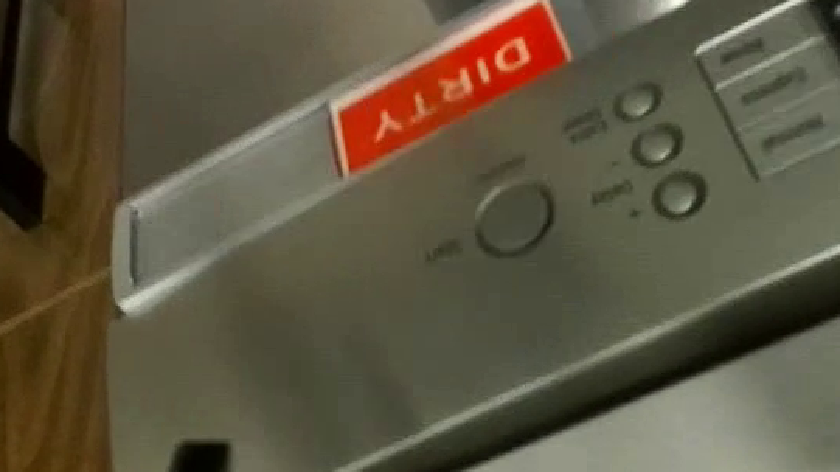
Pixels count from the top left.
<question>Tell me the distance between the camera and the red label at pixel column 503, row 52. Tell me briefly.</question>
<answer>354 millimetres from the camera.</answer>
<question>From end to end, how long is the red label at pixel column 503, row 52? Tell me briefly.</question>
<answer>78 millimetres end to end.</answer>
